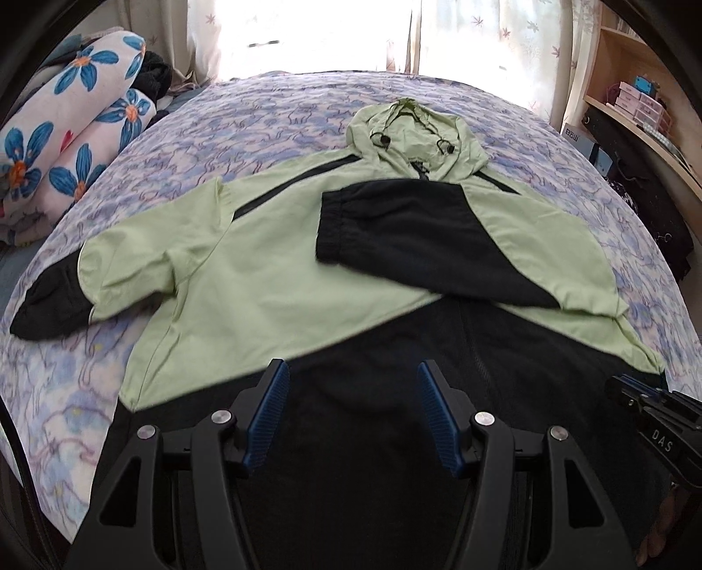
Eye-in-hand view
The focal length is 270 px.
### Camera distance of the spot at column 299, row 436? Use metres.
0.148 m

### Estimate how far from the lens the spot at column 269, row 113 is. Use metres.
0.522 m

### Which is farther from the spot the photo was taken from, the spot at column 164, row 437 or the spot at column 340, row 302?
the spot at column 340, row 302

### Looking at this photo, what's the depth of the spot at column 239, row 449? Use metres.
0.064 m

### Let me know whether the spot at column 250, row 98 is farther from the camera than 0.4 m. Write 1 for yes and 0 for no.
1

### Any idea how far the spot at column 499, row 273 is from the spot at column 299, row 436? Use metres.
0.229 m

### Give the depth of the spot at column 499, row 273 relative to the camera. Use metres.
0.239 m

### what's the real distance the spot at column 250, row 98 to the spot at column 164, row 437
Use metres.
0.834 m

